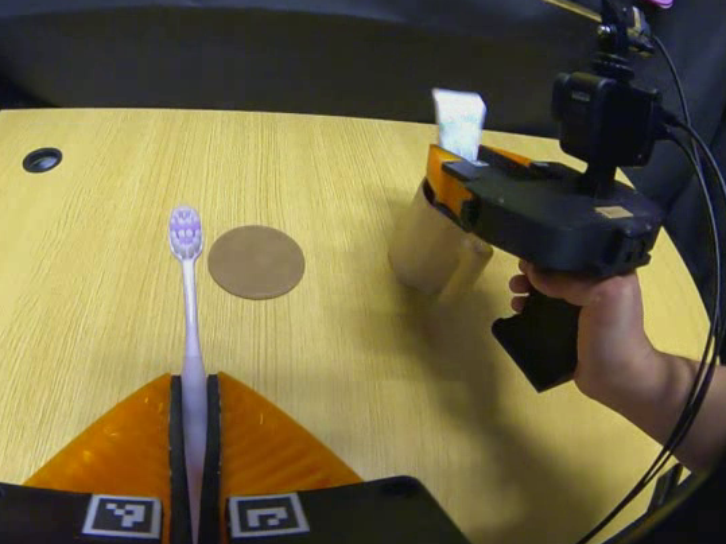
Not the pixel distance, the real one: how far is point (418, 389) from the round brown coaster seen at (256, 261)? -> 20.0cm
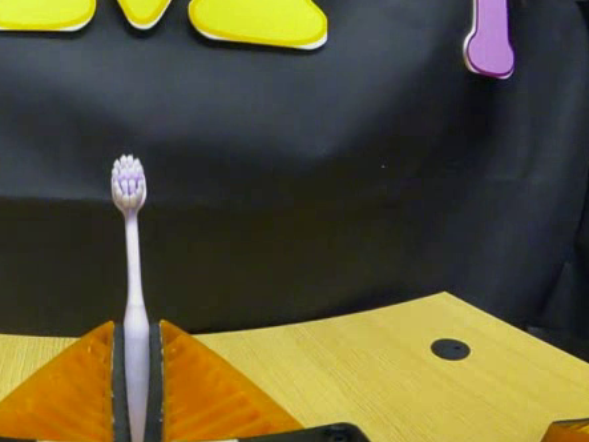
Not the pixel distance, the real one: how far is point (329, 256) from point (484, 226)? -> 35.7cm
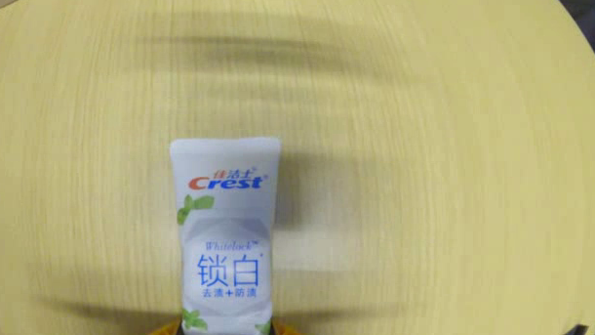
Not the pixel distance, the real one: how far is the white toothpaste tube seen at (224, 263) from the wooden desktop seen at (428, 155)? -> 12.1cm
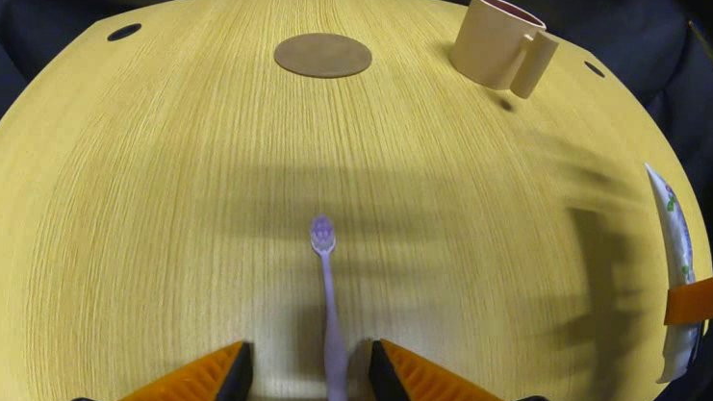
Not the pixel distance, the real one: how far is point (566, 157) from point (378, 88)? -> 19.4cm
